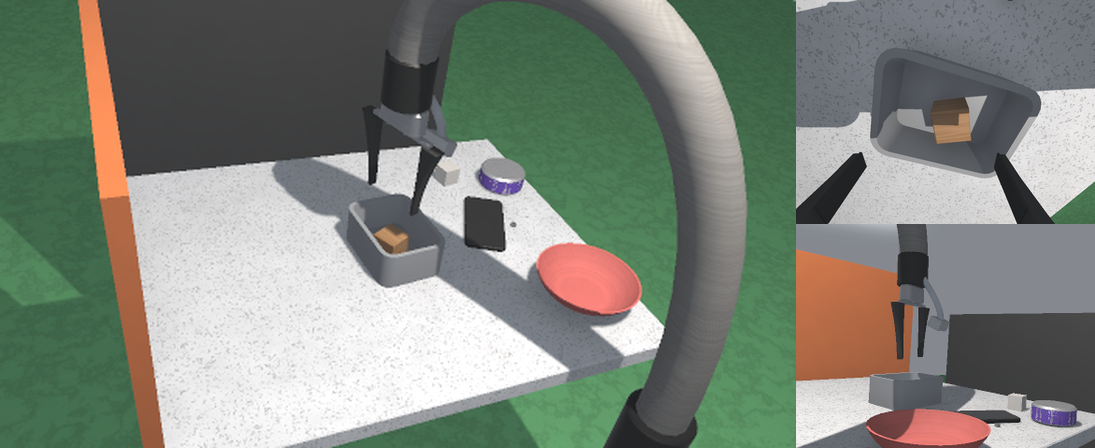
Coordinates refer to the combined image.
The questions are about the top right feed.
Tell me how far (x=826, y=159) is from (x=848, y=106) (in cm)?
12.0

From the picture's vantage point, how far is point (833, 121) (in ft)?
0.64

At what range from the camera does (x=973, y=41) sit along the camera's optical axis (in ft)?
0.49

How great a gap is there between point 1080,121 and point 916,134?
0.23m

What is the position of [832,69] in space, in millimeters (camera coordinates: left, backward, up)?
(142, -165, 54)

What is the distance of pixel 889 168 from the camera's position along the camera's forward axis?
230 mm

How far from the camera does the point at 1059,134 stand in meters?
0.20

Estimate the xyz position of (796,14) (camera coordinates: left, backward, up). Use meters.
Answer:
(0.162, -0.142, 0.107)

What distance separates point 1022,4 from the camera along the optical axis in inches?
5.30

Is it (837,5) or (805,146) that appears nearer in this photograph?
(837,5)

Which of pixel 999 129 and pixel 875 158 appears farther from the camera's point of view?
pixel 875 158

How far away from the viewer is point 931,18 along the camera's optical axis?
0.463ft

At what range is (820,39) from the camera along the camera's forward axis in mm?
152

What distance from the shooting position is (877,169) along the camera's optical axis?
0.23m

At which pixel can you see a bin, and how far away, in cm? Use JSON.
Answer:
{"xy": [925, 84], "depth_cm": 16.7}

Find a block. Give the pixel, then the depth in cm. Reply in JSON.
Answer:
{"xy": [951, 120], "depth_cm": 14.0}

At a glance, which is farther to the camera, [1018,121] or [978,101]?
[978,101]

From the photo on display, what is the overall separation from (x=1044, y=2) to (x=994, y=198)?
308 mm

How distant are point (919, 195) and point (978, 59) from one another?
26.6 centimetres
